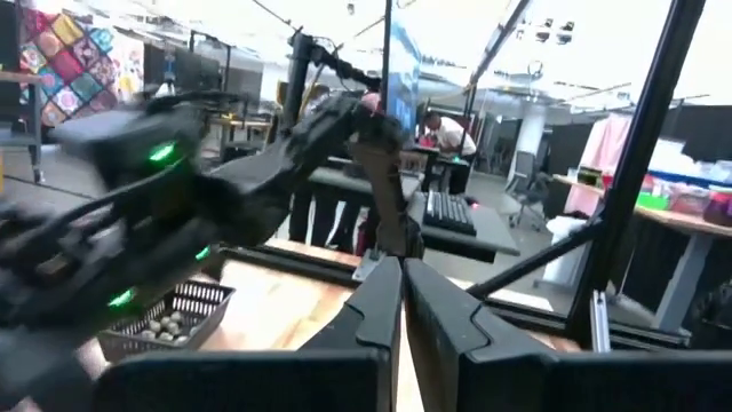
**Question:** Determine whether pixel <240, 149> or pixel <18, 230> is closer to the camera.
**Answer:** When pixel <240, 149> and pixel <18, 230> are compared by distance to the camera, the closer is pixel <18, 230>.

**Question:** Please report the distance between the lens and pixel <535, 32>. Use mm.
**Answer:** Relative to the camera, pixel <535, 32> sits at a depth of 4509 millimetres.

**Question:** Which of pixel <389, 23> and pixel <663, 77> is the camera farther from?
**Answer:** For pixel <389, 23> versus pixel <663, 77>, the deeper object is pixel <389, 23>.

